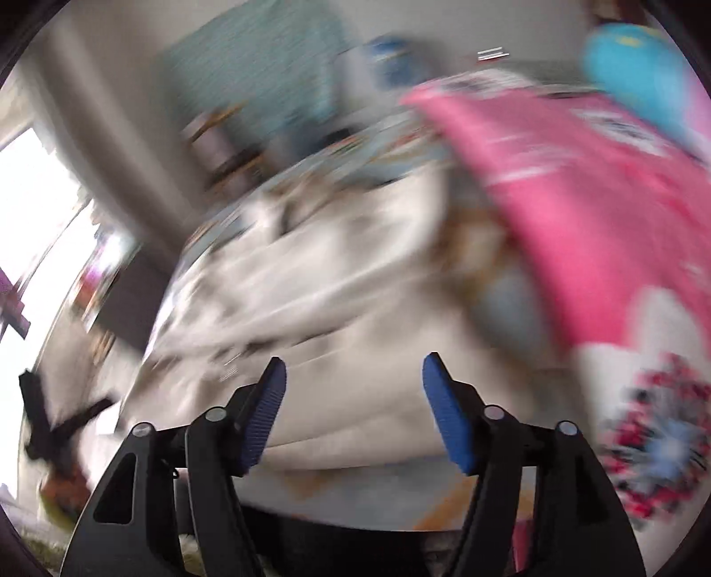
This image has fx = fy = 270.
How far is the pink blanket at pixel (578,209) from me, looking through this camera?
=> 0.204 meters.
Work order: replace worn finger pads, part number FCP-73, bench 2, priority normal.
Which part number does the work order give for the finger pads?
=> FCP-73
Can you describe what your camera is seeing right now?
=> A blurry view of a room with cream fabric spread on a patterned bed or similar surface, brightly patterned fabric to the right, a window on the left, and my gripper's fingers in front.
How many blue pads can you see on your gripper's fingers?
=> Two blue pads
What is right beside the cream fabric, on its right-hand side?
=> Pink and white patterned fabric lies to the right of the cream fabric.
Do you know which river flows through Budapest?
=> The Danube flows through Budapest.
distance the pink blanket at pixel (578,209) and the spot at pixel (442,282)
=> 0.177 meters.
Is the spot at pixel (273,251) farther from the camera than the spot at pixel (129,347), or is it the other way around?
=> The spot at pixel (129,347).
